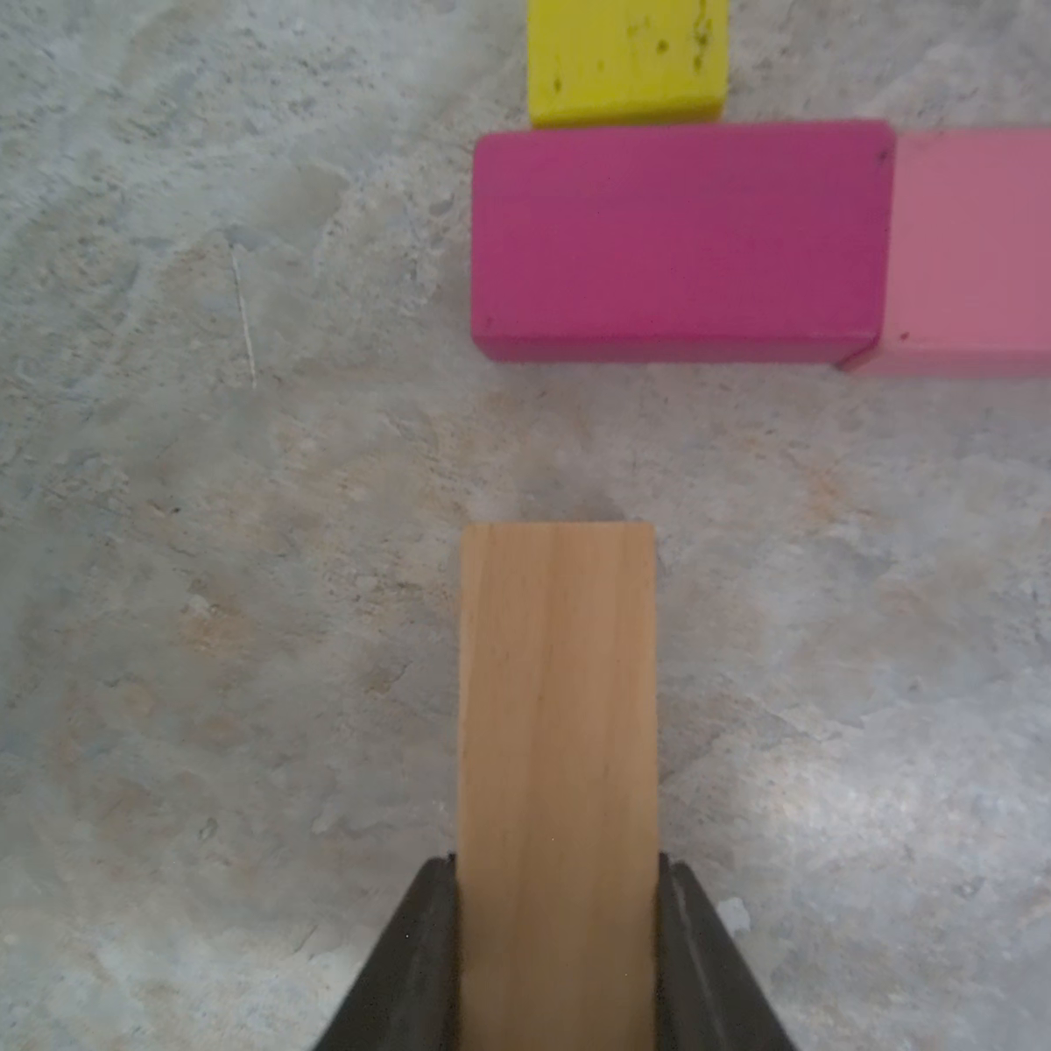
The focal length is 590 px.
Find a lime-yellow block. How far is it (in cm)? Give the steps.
Location: (624, 59)
Edge pixels: (528, 63), (727, 63)
Apparent span = 727 − 528 = 199 px
True span ≈ 2.8 cm
Distance from the camera = focal length × true span / apparent span = 590 × 2.8 / 199 = 8.3 cm
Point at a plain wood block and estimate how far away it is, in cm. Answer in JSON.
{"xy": [525, 903], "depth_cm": 7.9}
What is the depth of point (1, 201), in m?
0.105
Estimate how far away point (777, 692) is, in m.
0.099
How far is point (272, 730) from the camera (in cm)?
10.9
